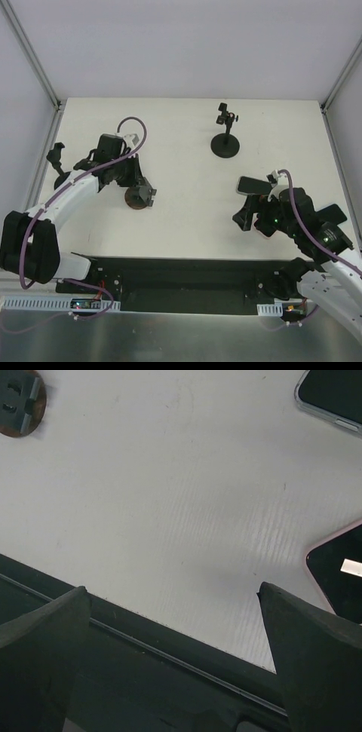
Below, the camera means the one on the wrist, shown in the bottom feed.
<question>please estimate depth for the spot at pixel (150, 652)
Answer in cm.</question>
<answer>31.9</answer>
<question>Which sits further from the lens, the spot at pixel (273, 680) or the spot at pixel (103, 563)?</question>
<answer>spot at pixel (103, 563)</answer>
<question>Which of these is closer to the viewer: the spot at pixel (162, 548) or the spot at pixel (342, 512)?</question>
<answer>spot at pixel (342, 512)</answer>
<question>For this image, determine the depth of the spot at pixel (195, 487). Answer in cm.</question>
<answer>29.1</answer>
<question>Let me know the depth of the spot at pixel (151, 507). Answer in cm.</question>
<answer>31.2</answer>
